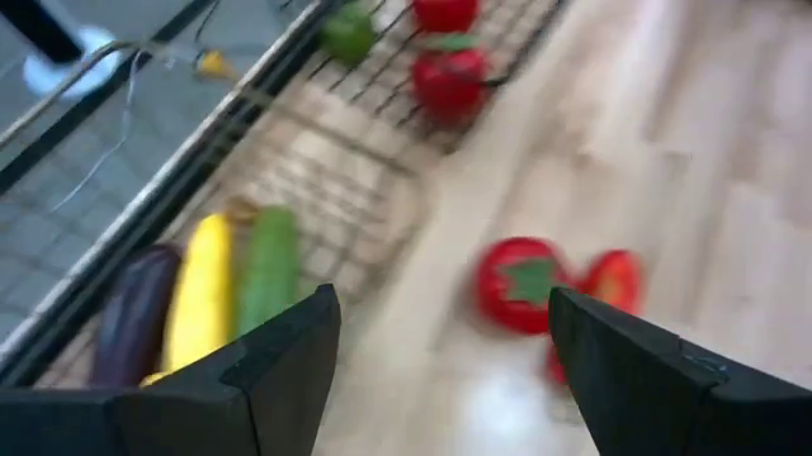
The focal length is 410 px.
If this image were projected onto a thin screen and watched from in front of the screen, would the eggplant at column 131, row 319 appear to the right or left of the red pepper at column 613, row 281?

left

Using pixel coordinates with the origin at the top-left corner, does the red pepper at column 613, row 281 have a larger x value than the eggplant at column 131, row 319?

yes

